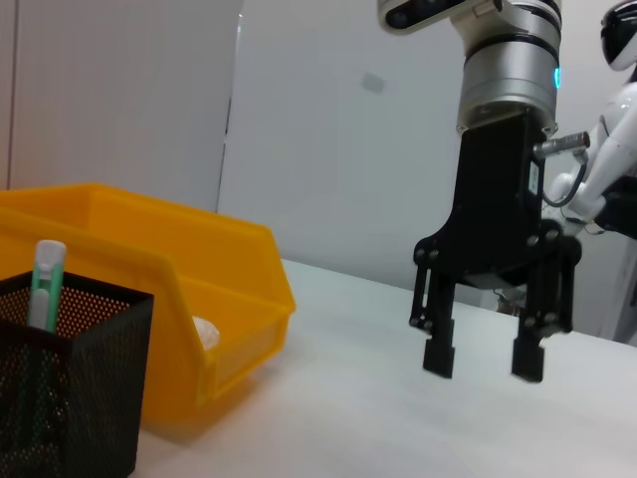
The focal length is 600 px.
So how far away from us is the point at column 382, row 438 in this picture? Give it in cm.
43.6 cm
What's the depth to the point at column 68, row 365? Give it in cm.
27.2 cm
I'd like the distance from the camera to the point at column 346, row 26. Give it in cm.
80.3 cm
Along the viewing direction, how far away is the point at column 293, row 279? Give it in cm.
77.6 cm
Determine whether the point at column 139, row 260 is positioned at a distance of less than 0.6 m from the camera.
yes
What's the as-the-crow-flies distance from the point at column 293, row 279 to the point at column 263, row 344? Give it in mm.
320 mm
